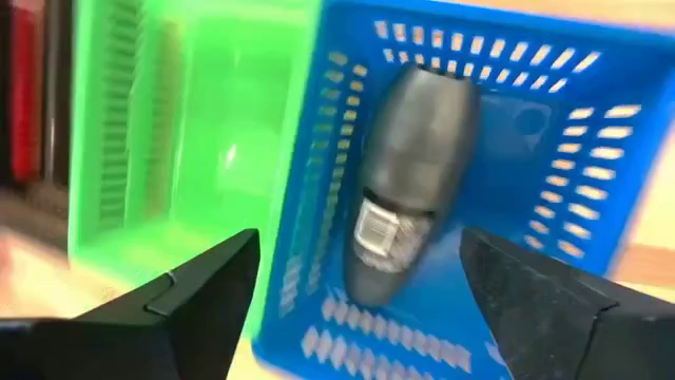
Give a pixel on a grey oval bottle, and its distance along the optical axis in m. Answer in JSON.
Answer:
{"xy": [406, 174], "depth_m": 0.142}

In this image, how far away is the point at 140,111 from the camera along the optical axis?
0.609ft

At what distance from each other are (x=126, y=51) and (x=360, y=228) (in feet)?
0.473

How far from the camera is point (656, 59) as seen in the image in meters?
0.103

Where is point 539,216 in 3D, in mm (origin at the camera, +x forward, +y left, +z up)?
(160, -95, -12)

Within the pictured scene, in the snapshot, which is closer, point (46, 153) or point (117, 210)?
point (117, 210)

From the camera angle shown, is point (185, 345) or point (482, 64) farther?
point (482, 64)

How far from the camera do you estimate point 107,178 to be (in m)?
0.179

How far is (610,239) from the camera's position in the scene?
109 mm

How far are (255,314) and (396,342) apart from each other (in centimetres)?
7.1

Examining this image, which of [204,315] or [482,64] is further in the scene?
[482,64]

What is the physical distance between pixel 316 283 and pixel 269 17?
0.146 m

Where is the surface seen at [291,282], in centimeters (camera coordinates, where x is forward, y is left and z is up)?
(15.9, 2.1, -4.2)

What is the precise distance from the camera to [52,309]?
0.270 meters

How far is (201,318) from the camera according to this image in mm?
68

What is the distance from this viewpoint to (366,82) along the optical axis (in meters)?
0.170

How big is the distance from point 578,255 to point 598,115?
0.055 m

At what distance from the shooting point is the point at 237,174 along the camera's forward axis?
203mm
